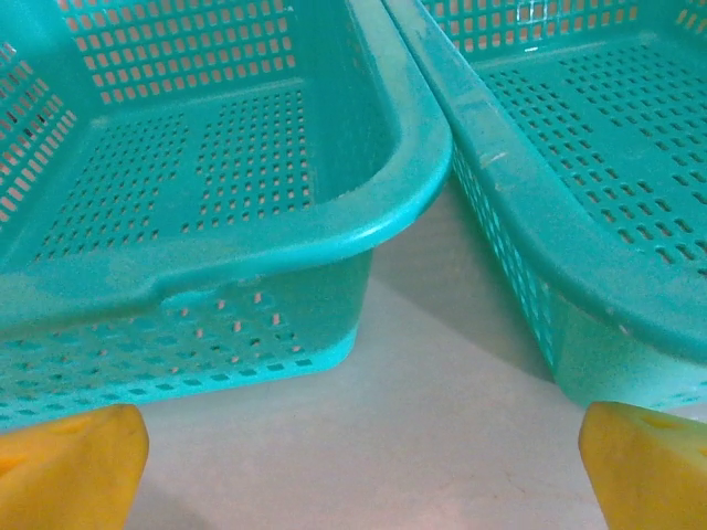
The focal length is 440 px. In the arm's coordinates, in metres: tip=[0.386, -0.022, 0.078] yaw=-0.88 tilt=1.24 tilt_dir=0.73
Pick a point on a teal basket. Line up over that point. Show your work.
Teal basket: at (572, 99)
Going straight down, the gripper lands at: (386, 514)
Gap right in the image ~ 0.139 m
Gap up in the image ~ 0.238 m
Image right, in the arm's axes = (cos(yaw), sin(yaw)) = (cos(-0.88), sin(-0.88)) = (0.637, -0.771)
Image up, in the arm's axes = (-sin(yaw), cos(yaw)) = (0.771, 0.637)
Move = gap right * image right + gap up * image up = 0.139 * (0.637, -0.771) + 0.238 * (0.771, 0.637) = (0.272, 0.044) m
New position = tip + move = (0.386, -0.022) + (0.272, 0.044) = (0.658, 0.022) m
Length of the move = sqrt(0.272**2 + 0.044**2) = 0.276 m
Already lined up (within 0.02 m)? 0.276 >= 0.02, so no
